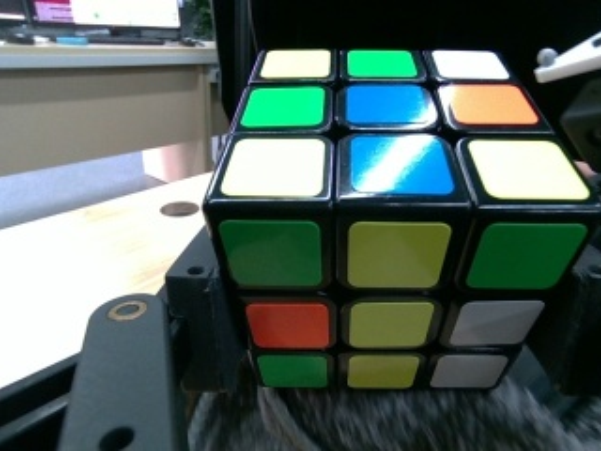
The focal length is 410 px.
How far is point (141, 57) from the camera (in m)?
1.624
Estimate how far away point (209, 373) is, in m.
0.079
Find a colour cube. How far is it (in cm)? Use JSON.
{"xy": [404, 209], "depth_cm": 6.5}
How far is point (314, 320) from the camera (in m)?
0.086
